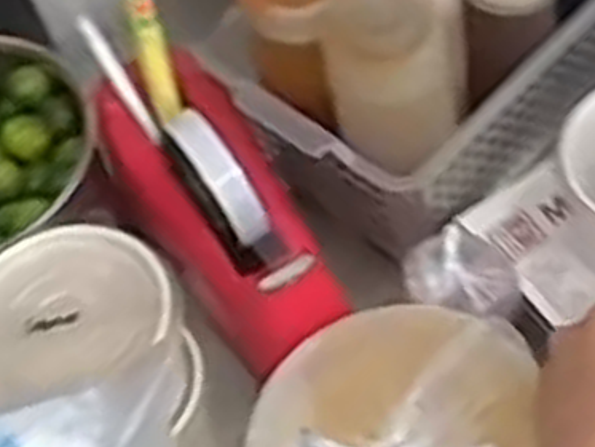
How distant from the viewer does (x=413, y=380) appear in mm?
597

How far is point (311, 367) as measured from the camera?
2.021 ft

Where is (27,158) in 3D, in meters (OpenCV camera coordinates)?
(-0.146, -0.035, 0.708)

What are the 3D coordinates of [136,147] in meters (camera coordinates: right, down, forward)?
(-0.088, -0.042, 0.711)

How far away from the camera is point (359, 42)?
618 millimetres

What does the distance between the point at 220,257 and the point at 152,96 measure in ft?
0.332

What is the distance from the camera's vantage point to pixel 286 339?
663 millimetres

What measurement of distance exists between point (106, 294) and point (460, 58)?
0.755 feet

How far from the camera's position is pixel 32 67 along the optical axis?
2.401 ft

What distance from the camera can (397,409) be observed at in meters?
0.581

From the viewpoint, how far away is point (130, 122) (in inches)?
28.04

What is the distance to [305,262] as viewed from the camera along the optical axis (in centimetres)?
63.1

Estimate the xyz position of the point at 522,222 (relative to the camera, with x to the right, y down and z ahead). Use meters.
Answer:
(0.127, -0.001, 0.691)

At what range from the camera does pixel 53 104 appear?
2.369ft
